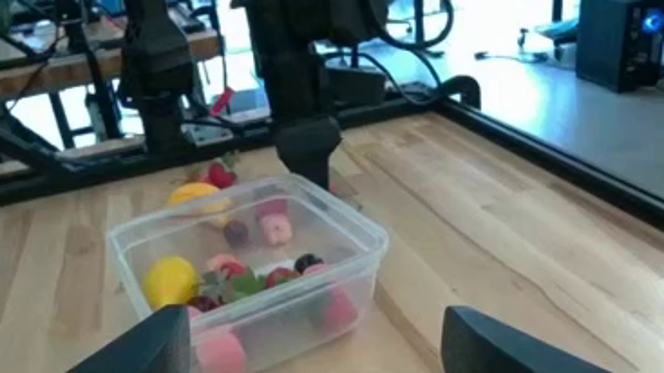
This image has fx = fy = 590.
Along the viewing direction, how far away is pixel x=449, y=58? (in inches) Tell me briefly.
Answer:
Pixel x=449, y=58 lies at roughly 155.9 in from the camera.
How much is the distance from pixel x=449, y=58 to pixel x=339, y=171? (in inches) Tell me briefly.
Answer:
Going straight from pixel x=449, y=58 to pixel x=339, y=171 covers 135.7 in.
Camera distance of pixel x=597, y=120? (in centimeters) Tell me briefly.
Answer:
The camera is separated from pixel x=597, y=120 by 286.0 cm.
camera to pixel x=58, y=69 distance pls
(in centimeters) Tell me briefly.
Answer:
From the viewpoint of this photo, pixel x=58, y=69 is 137.5 cm away.
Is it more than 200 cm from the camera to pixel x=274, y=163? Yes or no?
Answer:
No.
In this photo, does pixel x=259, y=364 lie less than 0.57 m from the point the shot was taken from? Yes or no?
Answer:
Yes.
